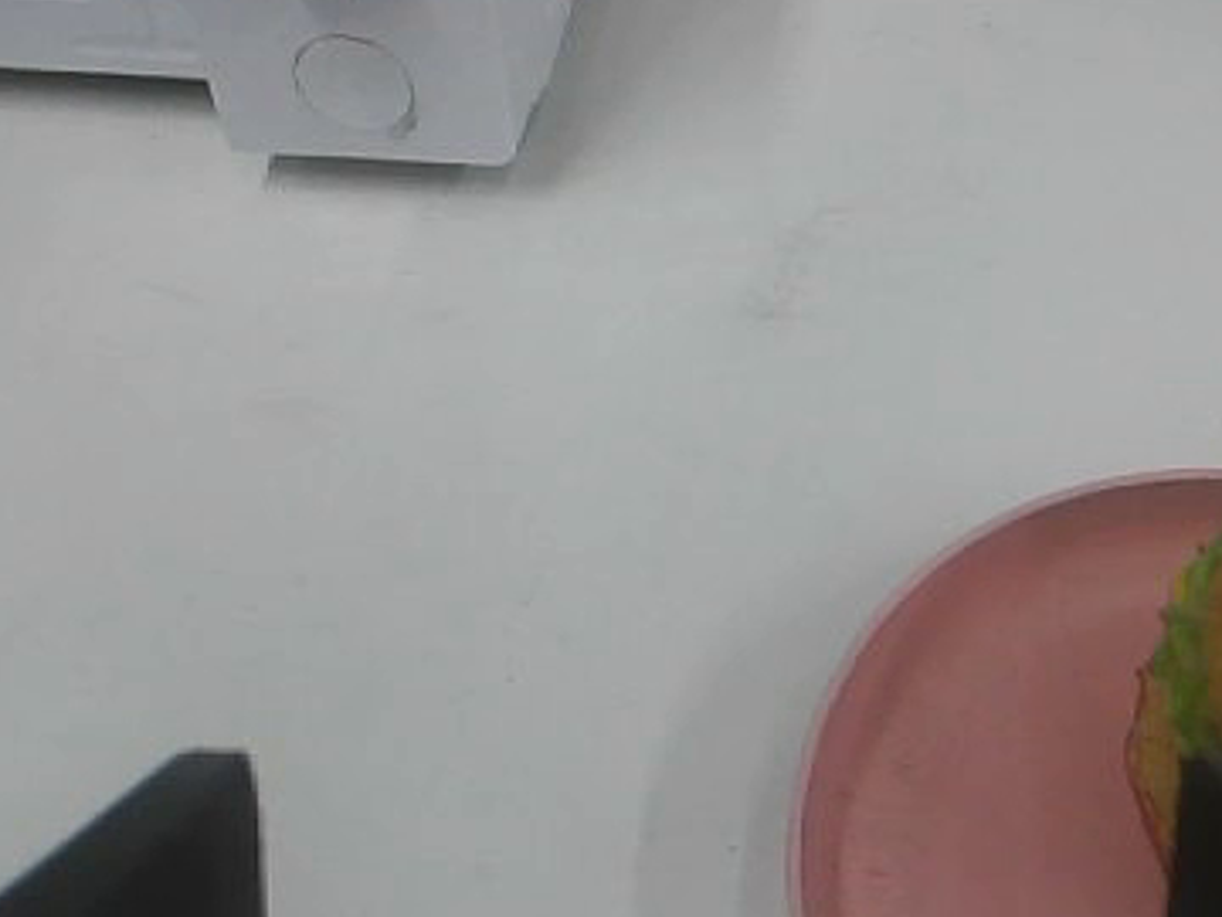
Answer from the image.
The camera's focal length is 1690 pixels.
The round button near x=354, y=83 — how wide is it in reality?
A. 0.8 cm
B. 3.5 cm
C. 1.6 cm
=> B
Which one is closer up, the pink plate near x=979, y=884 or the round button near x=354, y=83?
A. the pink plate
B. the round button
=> A
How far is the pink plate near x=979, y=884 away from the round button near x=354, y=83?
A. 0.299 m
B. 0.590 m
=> A
